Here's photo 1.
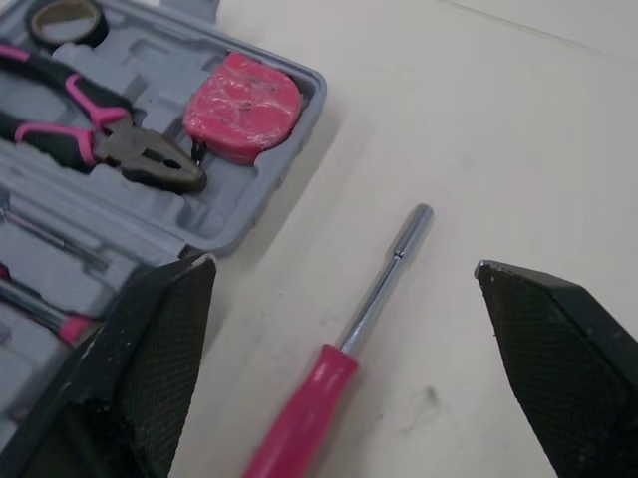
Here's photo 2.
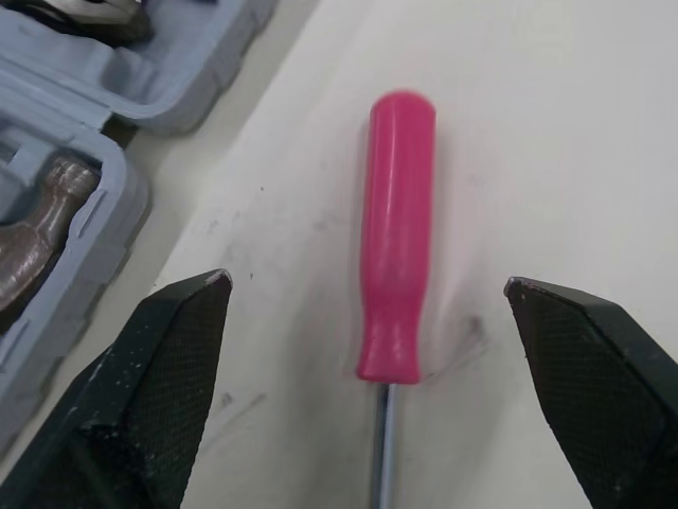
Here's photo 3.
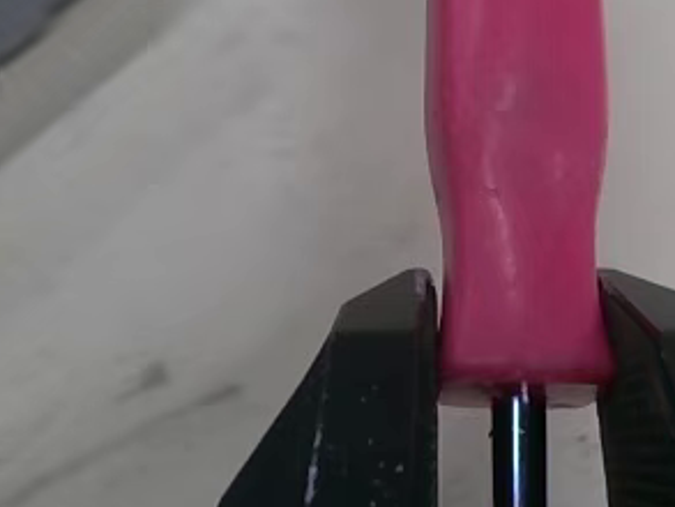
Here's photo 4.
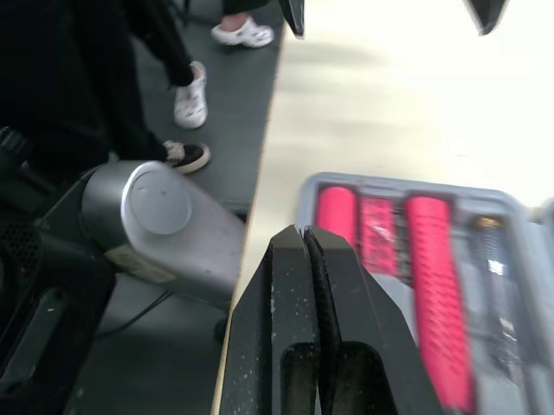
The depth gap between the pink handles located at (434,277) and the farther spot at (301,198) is 3 cm.
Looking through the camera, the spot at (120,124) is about 83 cm away.
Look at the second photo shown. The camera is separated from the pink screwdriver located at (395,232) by 12 cm.
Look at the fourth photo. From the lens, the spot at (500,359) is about 15 cm away.
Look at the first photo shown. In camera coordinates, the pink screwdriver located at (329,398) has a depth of 17 cm.
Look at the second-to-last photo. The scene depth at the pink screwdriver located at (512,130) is 10 cm.
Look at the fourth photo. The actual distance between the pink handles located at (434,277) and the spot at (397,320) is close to 11 cm.
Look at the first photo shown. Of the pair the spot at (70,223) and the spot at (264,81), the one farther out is the spot at (264,81).
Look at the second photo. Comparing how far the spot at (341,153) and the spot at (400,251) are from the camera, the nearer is the spot at (400,251).
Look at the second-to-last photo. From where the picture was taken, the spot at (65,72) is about 14 cm away.
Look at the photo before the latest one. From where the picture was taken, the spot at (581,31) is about 10 cm away.
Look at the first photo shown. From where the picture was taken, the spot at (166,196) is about 19 cm away.
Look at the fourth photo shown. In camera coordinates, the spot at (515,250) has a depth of 17 cm.
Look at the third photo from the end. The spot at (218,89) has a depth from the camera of 14 cm.
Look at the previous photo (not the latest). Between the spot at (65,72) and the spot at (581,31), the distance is 8 cm.
